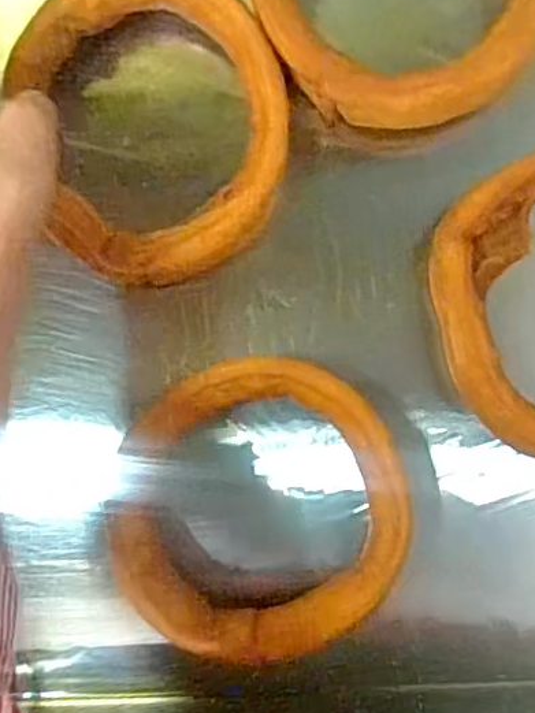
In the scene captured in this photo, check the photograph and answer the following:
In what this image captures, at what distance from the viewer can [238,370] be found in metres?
0.43

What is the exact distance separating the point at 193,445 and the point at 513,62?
0.949ft

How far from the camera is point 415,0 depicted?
501 mm

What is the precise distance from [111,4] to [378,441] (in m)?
0.29

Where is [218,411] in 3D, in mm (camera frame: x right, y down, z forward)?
(-29, 33, 444)

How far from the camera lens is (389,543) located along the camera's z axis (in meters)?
0.42

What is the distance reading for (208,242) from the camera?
44.7cm

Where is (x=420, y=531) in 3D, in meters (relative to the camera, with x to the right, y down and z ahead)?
(0.094, 0.108, 0.457)

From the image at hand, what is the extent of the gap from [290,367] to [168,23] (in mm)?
223

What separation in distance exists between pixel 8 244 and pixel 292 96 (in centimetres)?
21.2

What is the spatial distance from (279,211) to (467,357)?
0.498 ft

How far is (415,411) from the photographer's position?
1.491 feet

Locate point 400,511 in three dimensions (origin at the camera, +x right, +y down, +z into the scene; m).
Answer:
(0.074, 0.087, 0.419)

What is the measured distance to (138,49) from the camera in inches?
19.15

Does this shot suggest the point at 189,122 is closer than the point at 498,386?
No

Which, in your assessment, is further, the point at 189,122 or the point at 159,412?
the point at 189,122

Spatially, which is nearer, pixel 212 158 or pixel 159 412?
pixel 159 412

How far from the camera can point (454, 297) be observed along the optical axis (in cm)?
43.5

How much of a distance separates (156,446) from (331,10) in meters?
0.29

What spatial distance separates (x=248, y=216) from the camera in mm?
448

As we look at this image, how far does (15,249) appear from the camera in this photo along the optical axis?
1.138 feet
